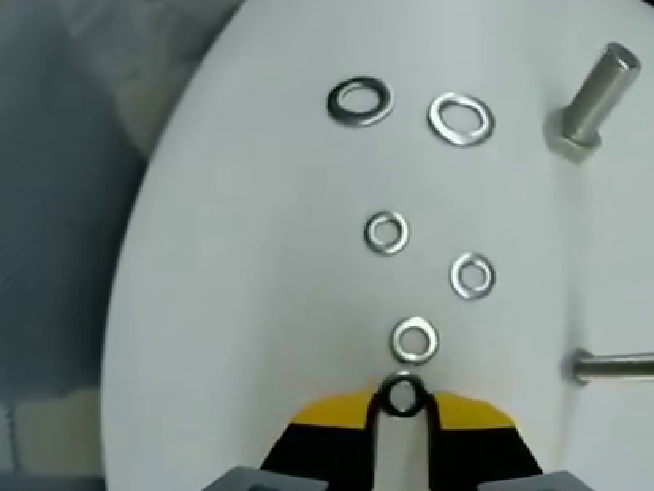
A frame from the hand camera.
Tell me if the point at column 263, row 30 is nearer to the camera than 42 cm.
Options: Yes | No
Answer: Yes
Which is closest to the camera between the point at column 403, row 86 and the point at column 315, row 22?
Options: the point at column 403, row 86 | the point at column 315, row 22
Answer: the point at column 403, row 86
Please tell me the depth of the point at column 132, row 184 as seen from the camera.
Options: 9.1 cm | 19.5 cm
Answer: 19.5 cm
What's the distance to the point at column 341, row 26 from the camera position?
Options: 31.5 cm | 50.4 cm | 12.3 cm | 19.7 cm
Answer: 19.7 cm
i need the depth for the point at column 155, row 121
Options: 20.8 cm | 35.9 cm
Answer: 20.8 cm
